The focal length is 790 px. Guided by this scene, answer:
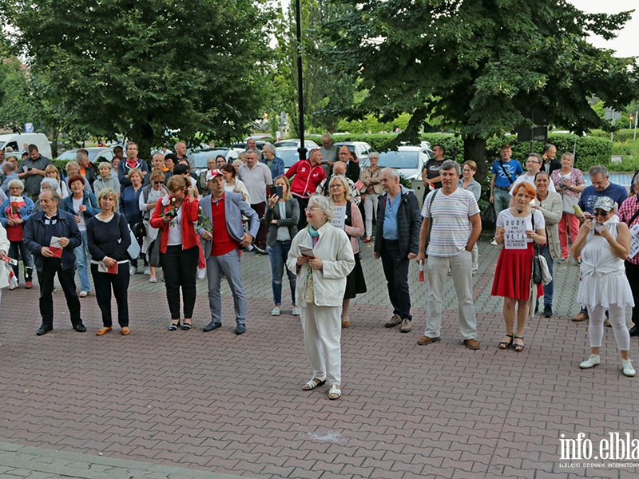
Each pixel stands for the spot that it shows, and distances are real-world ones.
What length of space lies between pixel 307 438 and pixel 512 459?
163 centimetres

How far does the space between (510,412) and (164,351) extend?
4.14 metres

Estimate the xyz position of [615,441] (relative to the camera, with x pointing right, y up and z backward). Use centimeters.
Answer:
(233, -159, -623)

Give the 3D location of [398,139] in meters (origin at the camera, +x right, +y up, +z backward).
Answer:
(1.75, 2.21, -17.48)

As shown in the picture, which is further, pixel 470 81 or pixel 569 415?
pixel 470 81

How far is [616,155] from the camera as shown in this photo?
3990cm

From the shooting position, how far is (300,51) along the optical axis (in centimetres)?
1790

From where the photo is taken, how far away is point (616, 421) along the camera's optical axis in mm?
6653

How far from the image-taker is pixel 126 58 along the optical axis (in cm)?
1898

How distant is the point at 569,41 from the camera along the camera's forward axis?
15.6 metres

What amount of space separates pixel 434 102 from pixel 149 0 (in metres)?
7.40

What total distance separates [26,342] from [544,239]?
629 cm

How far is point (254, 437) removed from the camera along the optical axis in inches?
257

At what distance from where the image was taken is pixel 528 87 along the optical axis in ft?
49.5

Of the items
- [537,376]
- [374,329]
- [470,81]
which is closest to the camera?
[537,376]

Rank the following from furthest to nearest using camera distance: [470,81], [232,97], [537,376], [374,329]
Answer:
1. [232,97]
2. [470,81]
3. [374,329]
4. [537,376]

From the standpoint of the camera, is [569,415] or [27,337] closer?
[569,415]

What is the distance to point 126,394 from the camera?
7.72m

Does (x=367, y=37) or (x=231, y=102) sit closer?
(x=367, y=37)

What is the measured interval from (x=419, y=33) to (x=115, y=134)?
8.53m

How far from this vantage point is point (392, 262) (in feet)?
31.9

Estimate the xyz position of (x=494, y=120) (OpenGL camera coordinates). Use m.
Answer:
(3.46, 2.36, -15.65)

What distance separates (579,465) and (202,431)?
9.91ft
